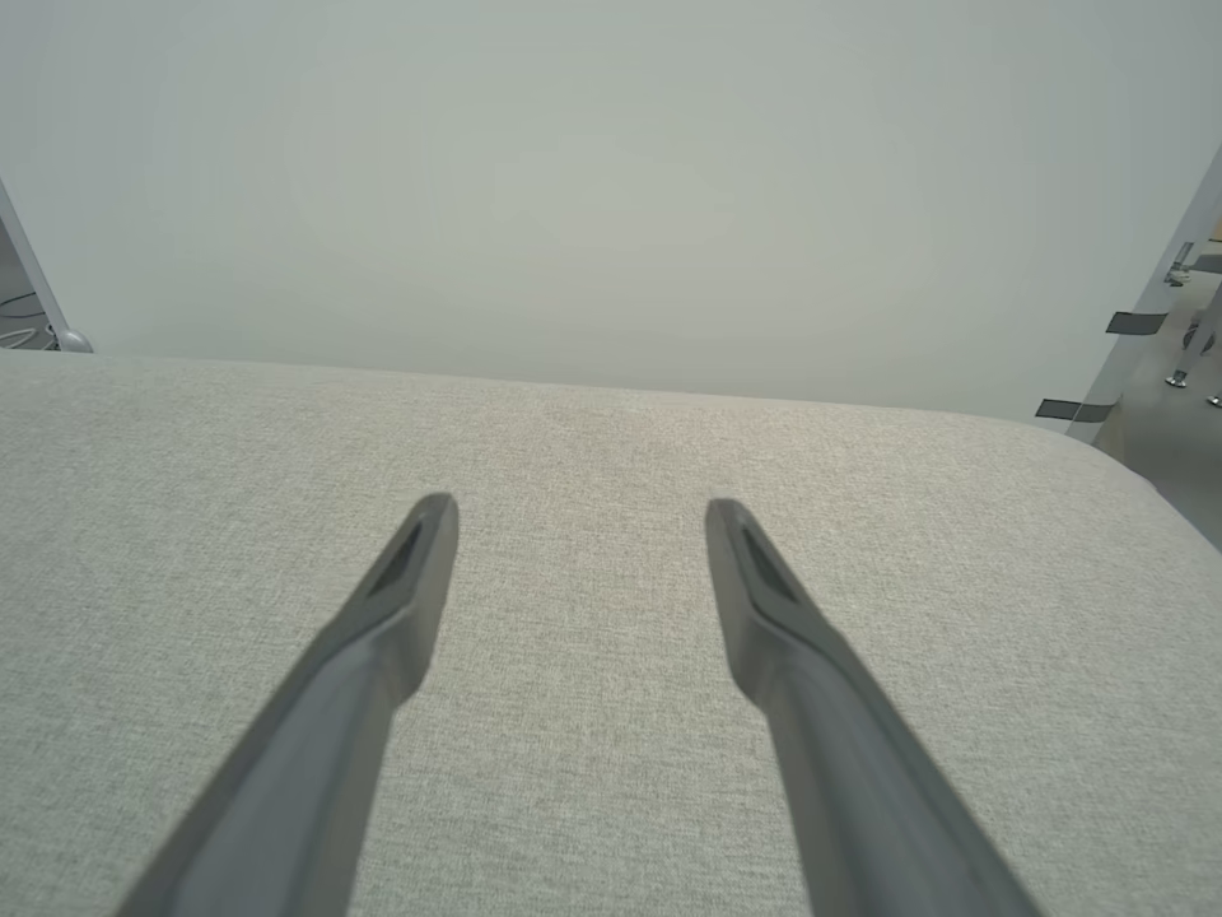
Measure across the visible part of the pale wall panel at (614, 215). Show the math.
Actual span ≈ 120.5 cm
Edge pixels: (18, 215), (1218, 215)
Apparent span = 1218 − 18 = 1200 px
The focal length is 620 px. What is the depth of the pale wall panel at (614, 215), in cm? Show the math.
Distance from the camera = focal length × actual span / apparent span = 620 × 120.5 / 1200 = 62.3 cm
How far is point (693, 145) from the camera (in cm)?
53.0
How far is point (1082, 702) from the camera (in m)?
0.250
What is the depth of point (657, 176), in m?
0.550
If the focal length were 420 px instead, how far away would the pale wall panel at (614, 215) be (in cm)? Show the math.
Distance from the camera = focal length × actual span / apparent span = 420 × 120.5 / 1200 = 42.2 cm
